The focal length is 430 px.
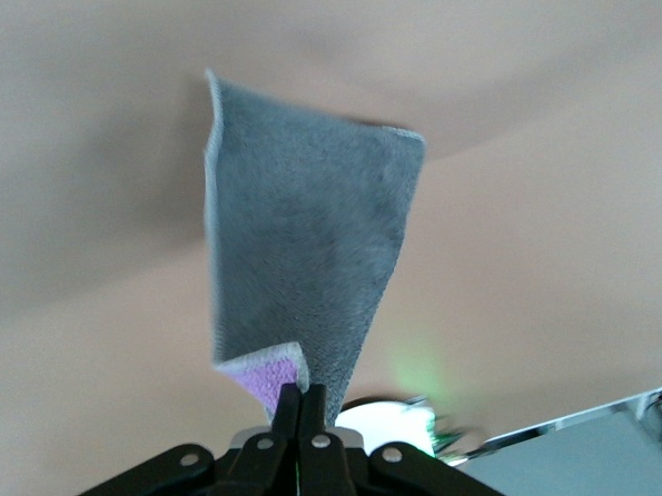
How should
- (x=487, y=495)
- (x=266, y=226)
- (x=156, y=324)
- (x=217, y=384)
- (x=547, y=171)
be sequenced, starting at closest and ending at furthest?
(x=487, y=495), (x=266, y=226), (x=547, y=171), (x=156, y=324), (x=217, y=384)

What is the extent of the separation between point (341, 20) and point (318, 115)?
70 mm

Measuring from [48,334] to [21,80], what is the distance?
270 millimetres

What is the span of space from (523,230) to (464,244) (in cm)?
6.4

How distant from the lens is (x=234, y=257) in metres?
0.285

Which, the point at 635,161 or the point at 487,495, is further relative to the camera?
the point at 635,161

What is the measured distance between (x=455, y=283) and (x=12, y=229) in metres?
0.436

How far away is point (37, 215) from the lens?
1.202 feet

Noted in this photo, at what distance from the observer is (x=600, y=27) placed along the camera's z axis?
0.332 meters

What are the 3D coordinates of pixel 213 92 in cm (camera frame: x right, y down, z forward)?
(-8.7, -11.5, 31.7)

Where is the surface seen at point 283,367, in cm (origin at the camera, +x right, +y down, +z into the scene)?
(-1.8, 4.4, 16.0)

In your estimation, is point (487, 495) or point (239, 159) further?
point (239, 159)

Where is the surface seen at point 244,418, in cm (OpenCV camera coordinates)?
(-12.1, 23.7, 59.6)

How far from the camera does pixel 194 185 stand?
36.9 centimetres

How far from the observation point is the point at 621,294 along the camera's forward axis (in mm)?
540

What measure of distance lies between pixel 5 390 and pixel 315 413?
533 millimetres

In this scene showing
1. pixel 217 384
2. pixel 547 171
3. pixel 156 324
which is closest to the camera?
pixel 547 171

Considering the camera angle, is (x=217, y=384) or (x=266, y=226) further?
(x=217, y=384)

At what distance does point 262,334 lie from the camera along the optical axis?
0.695ft

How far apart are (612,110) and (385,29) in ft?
0.732

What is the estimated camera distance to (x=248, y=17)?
29.7cm

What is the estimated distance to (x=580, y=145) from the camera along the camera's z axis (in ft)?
1.296

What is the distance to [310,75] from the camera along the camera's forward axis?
0.326 meters
